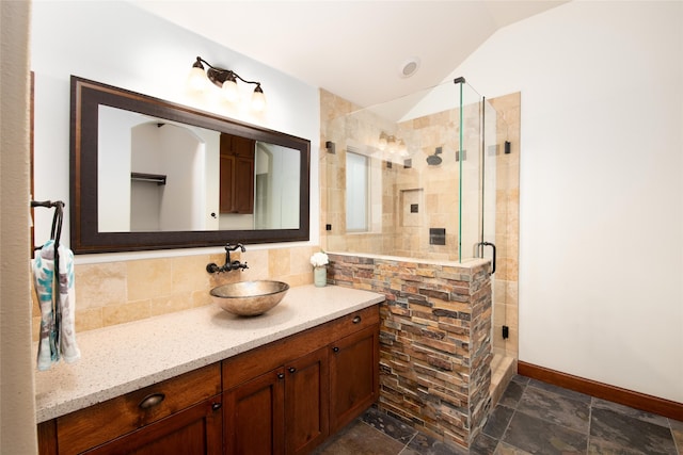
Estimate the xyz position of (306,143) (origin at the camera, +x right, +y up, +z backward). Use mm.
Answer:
(-278, 677, -2367)

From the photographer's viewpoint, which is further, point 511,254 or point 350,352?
point 511,254

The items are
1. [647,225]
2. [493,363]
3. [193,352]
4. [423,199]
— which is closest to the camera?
[193,352]

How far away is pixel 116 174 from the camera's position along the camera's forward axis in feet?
4.79

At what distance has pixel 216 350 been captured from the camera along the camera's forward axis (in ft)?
3.89

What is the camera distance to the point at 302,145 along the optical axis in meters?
2.33

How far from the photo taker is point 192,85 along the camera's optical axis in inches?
65.6

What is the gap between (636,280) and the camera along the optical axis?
207 cm

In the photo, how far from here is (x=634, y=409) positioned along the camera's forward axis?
6.76 ft

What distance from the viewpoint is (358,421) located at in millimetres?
1972

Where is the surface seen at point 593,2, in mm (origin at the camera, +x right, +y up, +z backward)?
(1872, 1670, -2188)

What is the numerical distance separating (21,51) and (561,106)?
2996 millimetres

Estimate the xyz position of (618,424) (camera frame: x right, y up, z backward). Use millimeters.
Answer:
(1794, -1279, -1910)

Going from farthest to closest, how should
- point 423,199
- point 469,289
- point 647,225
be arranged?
point 423,199, point 647,225, point 469,289

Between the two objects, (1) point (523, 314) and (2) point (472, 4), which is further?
(1) point (523, 314)

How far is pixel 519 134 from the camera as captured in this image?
2525mm

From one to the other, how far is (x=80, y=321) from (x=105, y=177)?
0.68 m

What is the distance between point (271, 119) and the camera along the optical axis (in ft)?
6.98

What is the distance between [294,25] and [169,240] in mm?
1545

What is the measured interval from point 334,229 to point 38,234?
1.82m

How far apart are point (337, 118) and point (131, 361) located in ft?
7.35

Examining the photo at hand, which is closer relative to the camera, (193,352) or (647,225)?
(193,352)

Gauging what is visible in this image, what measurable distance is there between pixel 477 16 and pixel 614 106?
1202mm
